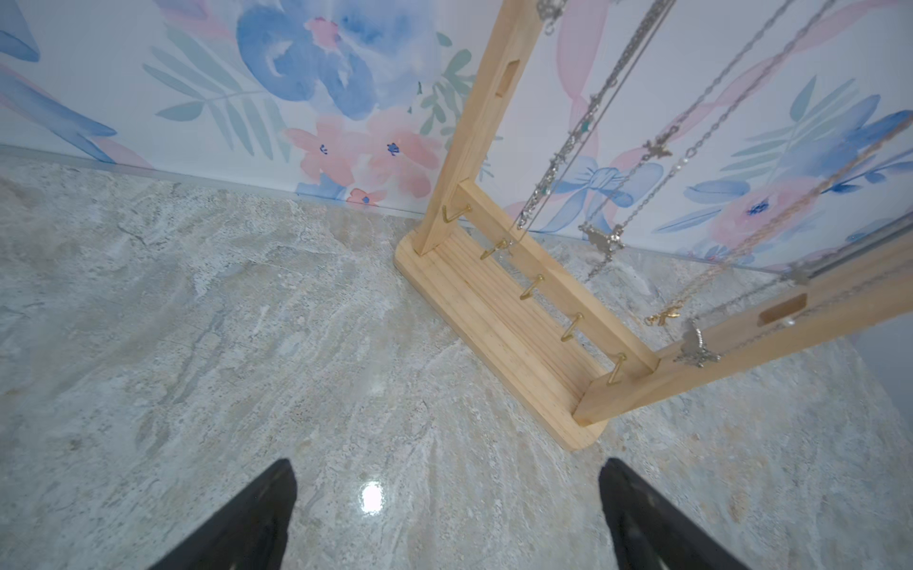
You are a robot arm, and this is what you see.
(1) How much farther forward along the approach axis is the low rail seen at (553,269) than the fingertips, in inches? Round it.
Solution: ~6in
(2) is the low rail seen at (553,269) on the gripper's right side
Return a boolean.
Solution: true
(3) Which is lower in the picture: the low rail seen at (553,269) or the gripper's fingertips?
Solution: the gripper's fingertips
